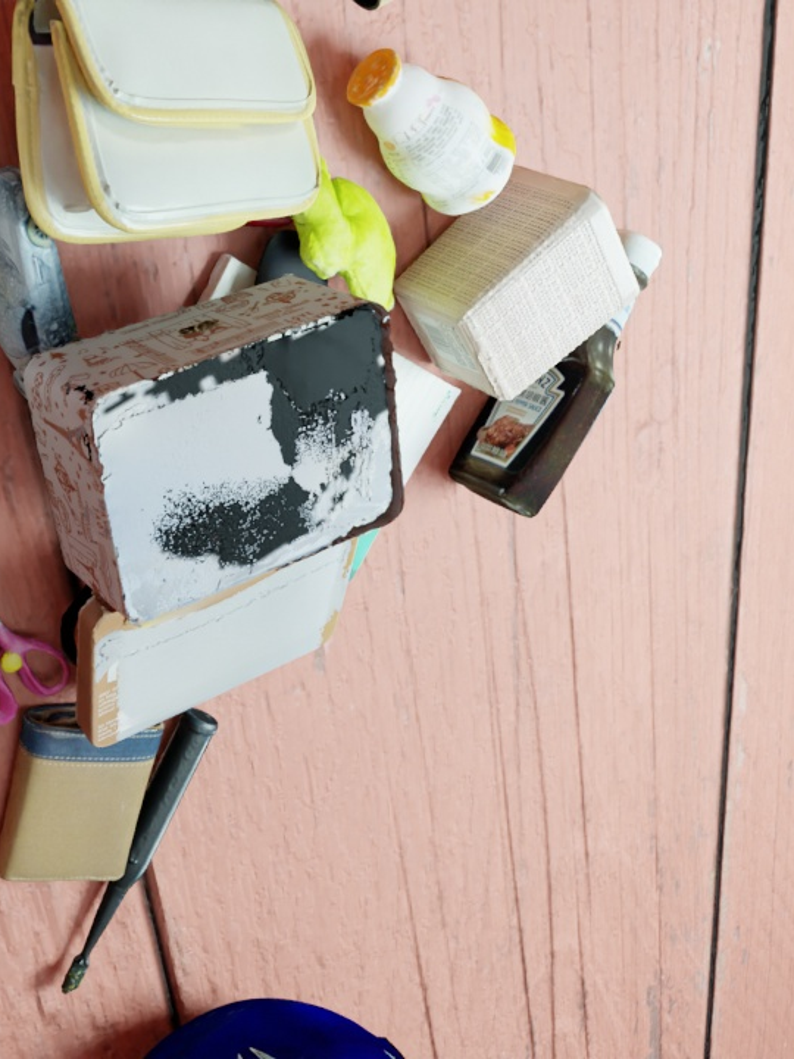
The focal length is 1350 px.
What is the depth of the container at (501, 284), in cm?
83.3
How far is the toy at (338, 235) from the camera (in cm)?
77.0
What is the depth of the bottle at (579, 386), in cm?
88.8
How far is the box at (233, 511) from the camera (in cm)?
73.9
